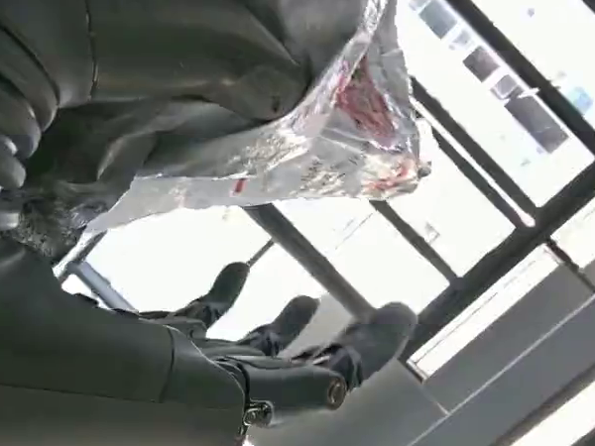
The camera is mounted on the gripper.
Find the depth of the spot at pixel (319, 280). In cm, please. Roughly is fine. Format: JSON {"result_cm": 283}
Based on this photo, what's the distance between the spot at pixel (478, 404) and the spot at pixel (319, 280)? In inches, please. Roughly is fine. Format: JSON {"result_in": 50}
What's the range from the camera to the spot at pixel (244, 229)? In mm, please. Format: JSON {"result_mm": 2713}
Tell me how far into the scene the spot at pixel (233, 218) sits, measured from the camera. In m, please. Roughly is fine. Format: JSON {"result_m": 2.72}
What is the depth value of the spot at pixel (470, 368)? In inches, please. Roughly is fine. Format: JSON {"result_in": 108}
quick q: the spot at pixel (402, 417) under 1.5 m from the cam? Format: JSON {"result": false}
